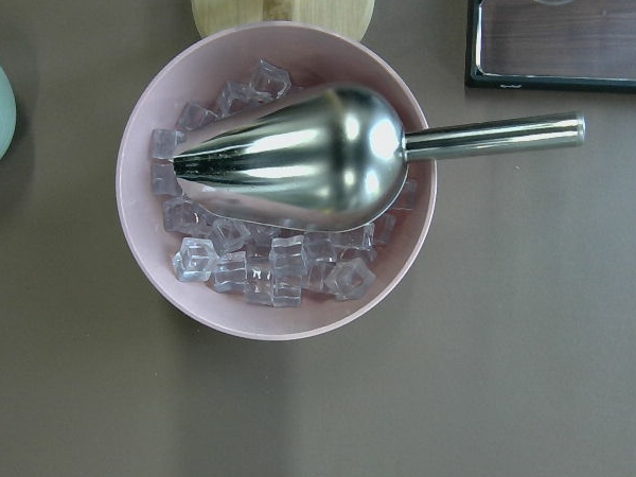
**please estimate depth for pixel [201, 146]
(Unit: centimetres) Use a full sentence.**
The range from the camera to pixel [201, 146] is 31.7 cm.

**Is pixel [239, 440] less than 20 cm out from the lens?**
No.

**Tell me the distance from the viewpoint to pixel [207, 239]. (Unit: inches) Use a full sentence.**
The distance from the camera to pixel [207, 239] is 13.4 in.

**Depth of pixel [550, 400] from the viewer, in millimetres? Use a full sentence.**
Pixel [550, 400] appears at a camera distance of 386 mm.

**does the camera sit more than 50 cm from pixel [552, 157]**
No.

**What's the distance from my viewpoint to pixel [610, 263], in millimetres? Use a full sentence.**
In this image, the depth of pixel [610, 263] is roughly 390 mm.

